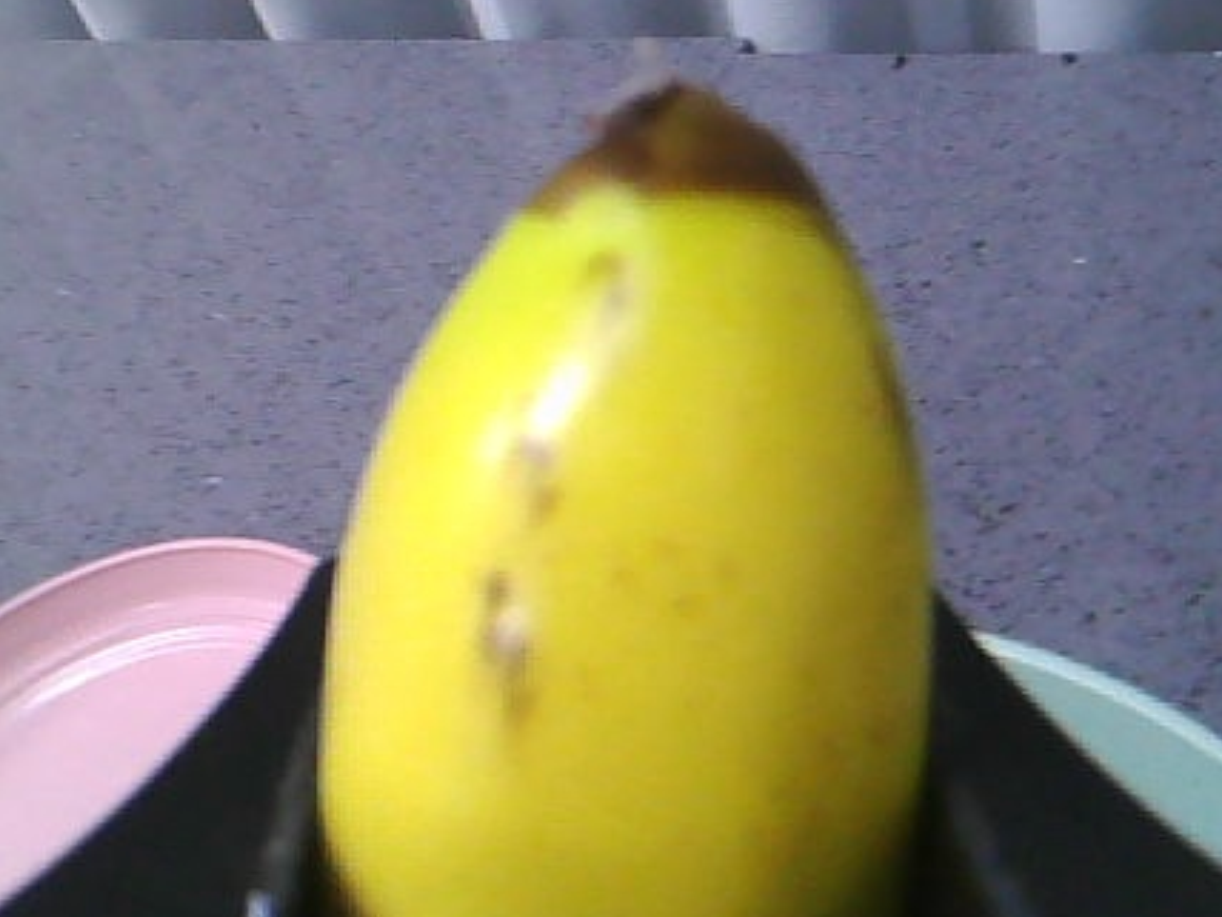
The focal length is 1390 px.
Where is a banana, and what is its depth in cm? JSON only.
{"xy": [629, 689], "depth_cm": 6.8}
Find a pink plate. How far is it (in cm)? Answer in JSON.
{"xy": [38, 718], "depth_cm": 41.7}
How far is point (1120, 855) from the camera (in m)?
0.070
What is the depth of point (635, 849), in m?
0.069
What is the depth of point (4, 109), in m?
0.787
